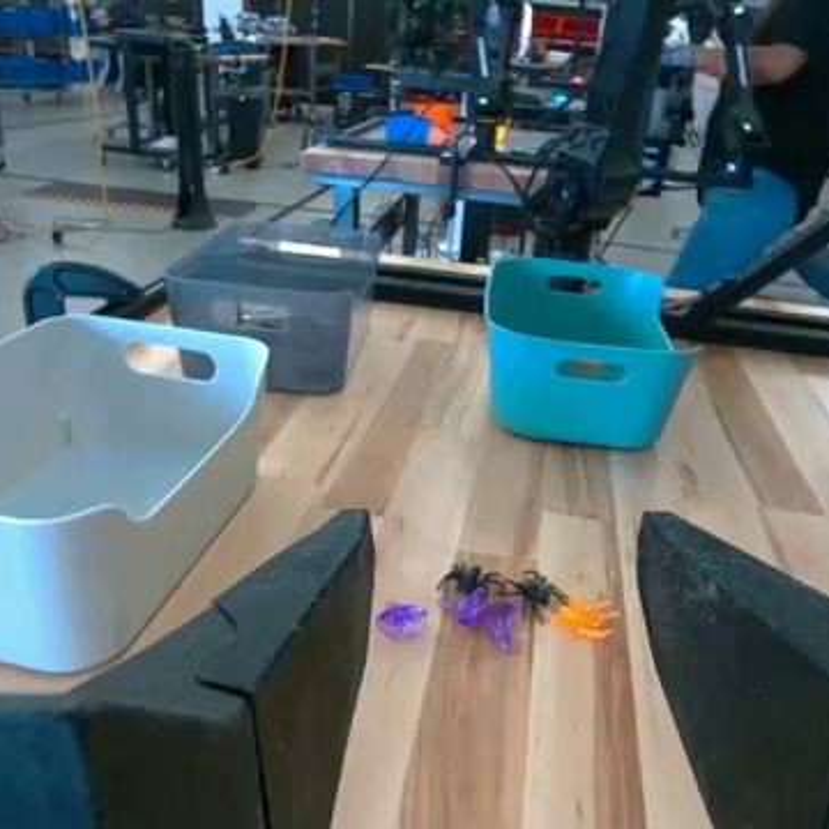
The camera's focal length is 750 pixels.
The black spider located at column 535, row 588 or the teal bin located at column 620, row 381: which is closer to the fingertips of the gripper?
black spider

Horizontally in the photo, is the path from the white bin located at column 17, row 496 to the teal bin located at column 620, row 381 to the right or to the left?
right

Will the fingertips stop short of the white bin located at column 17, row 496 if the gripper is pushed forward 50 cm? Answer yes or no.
no

